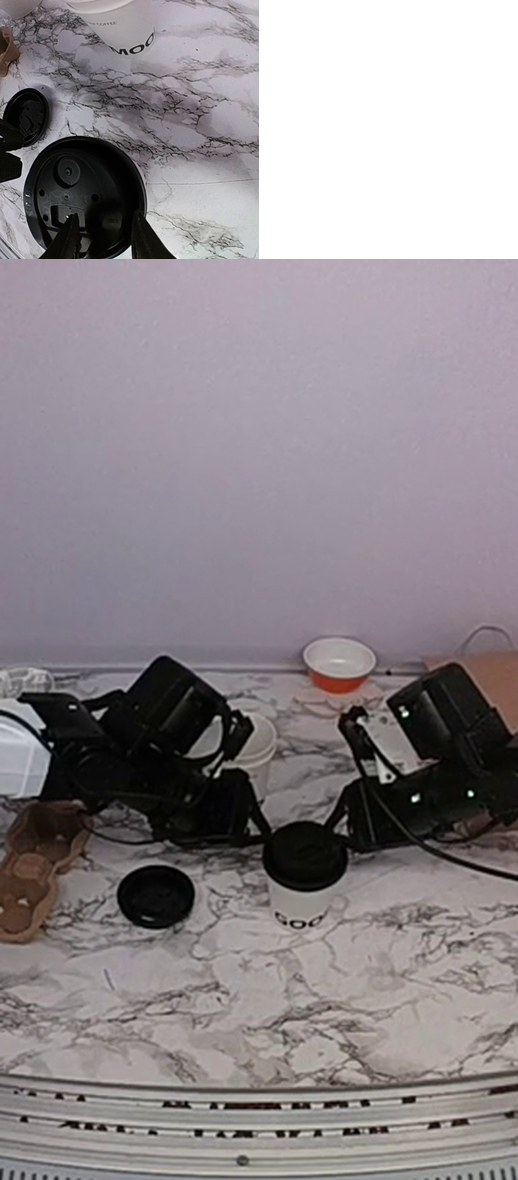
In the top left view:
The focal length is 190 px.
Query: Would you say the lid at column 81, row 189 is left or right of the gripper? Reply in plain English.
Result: Horizontally, the lid at column 81, row 189 is offset from the gripper to the left.
